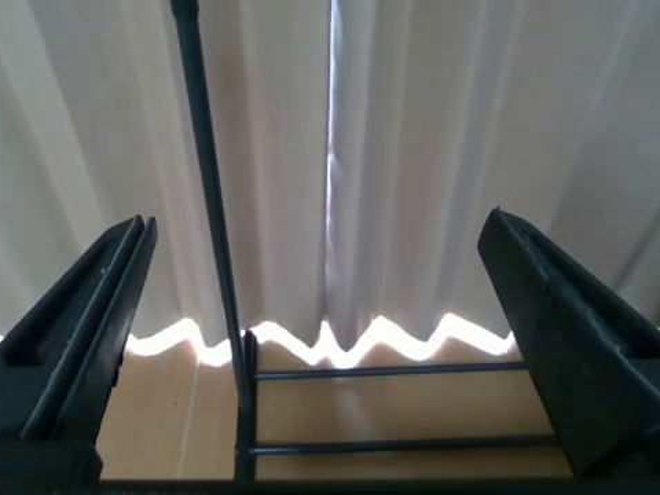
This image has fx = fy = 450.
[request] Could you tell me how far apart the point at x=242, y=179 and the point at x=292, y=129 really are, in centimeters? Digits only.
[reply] 13.8
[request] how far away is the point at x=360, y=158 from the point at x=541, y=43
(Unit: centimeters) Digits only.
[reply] 29.5
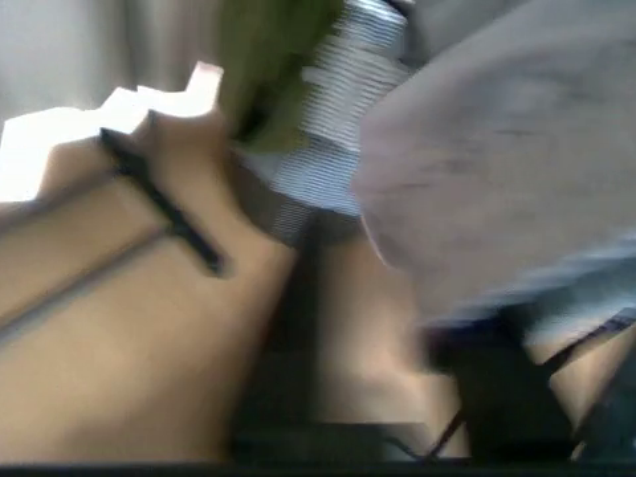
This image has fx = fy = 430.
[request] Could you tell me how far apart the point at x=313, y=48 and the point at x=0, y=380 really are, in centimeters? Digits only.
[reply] 62.1
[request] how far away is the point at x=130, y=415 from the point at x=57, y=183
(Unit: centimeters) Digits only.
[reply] 42.1
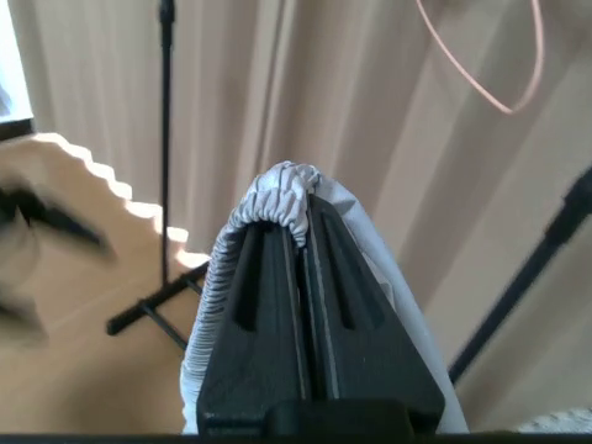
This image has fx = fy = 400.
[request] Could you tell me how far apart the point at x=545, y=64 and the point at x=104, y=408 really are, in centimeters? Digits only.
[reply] 105.5
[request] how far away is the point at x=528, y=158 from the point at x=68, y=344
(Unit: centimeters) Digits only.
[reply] 107.3
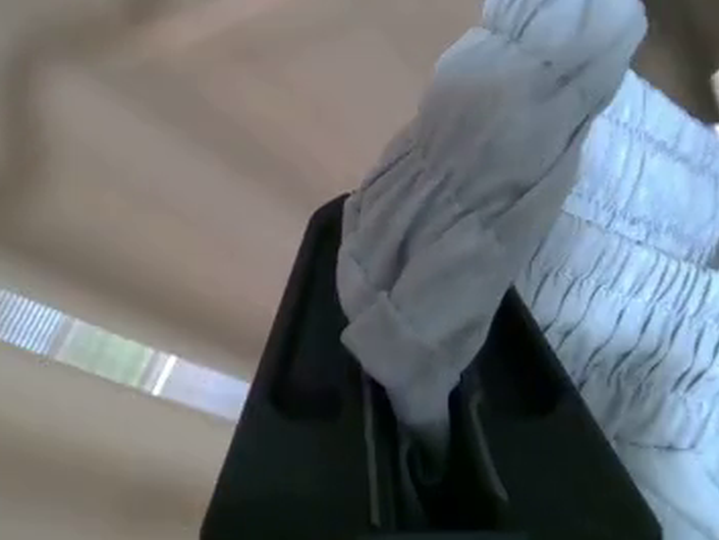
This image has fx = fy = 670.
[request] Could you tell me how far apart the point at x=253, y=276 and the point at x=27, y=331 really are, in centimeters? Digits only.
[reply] 23.3
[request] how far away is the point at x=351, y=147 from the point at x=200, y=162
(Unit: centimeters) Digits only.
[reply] 18.0
